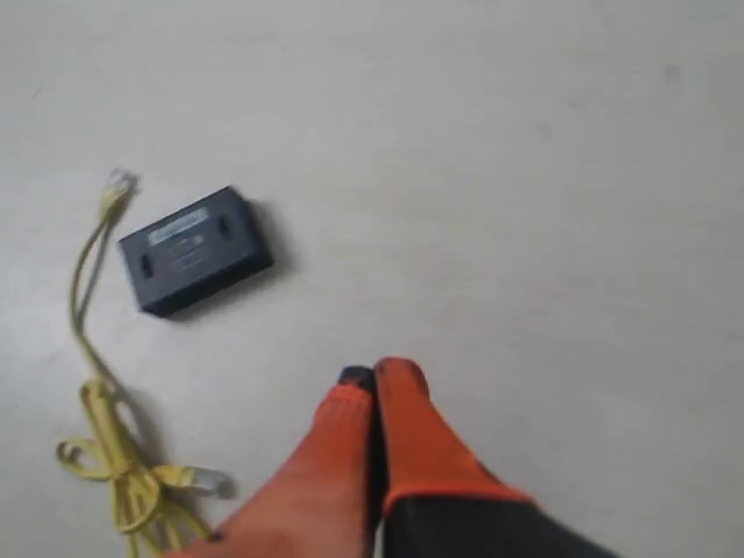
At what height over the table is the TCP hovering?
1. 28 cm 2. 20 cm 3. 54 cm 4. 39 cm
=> 2
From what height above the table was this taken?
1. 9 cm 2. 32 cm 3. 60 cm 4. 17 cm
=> 2
